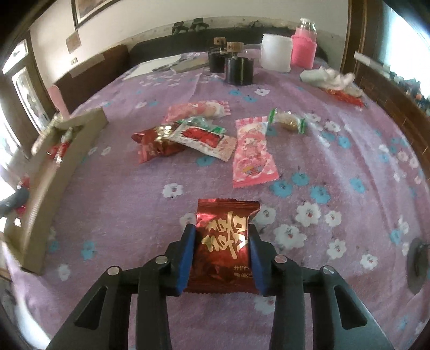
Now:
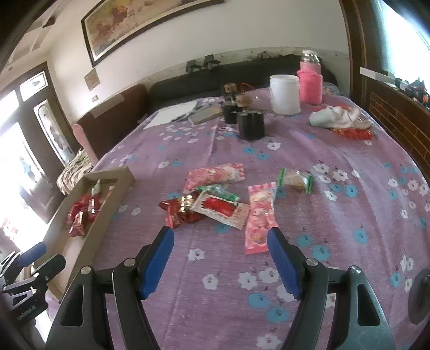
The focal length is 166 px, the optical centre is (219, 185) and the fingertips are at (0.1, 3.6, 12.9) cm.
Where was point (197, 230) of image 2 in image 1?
[174, 164]
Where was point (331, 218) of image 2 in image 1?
[327, 161]
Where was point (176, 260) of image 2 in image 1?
[148, 198]
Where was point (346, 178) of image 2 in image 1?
[338, 130]
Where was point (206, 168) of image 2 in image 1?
[188, 103]
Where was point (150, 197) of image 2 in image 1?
[123, 136]
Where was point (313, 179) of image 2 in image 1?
[306, 122]
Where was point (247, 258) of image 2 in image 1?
[236, 193]
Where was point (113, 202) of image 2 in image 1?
[82, 146]
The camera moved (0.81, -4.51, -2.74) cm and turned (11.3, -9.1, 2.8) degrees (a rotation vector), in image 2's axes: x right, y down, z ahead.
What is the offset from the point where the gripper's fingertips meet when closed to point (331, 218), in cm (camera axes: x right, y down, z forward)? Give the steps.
In image 1: (327, 161)
Lens distortion: too large to triangulate
Estimated depth ≈ 17.1 cm
Right of the camera ≈ 14.2 cm
Down from the camera ≈ 4.2 cm
From the fingertips = (right, down, depth) - fingertips = (14.2, 4.2, 17.1) - (0.1, 3.6, 12.9) = (14.1, 0.6, 4.2) cm
Between the fingers? no
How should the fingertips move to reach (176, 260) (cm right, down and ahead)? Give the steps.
In image 1: (148, 198)
Lens distortion: too large to triangulate
Estimated depth ≈ 18.1 cm
Right of the camera ≈ -5.1 cm
Down from the camera ≈ 9.1 cm
From the fingertips = (right, down, depth) - fingertips = (-5.1, 9.1, 18.1) - (0.1, 3.6, 12.9) = (-5.2, 5.5, 5.2) cm
Between the fingers? no
